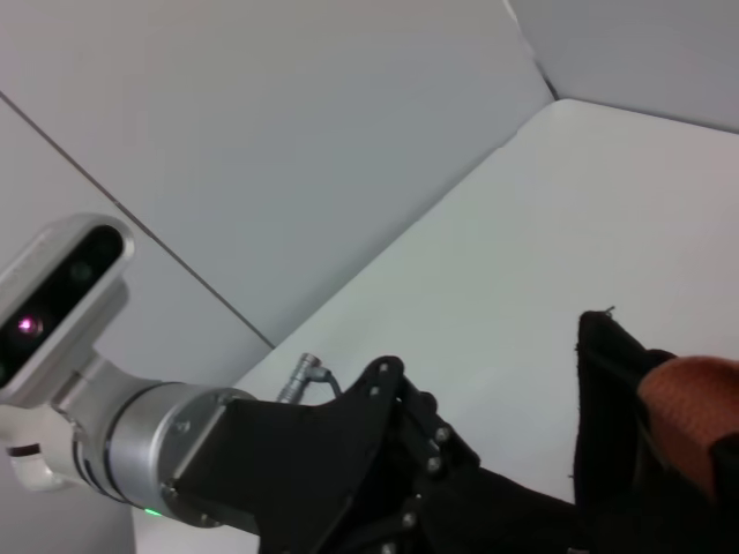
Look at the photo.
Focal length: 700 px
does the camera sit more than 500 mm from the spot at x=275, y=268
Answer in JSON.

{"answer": true}

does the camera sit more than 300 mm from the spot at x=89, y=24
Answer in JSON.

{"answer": true}

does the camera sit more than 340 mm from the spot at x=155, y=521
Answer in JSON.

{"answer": true}

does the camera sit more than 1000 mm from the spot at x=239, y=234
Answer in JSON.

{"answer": false}

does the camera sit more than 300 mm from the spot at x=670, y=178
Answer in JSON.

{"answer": true}

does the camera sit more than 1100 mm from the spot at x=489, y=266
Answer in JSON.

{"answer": false}

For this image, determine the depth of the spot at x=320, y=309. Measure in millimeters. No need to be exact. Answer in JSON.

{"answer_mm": 728}

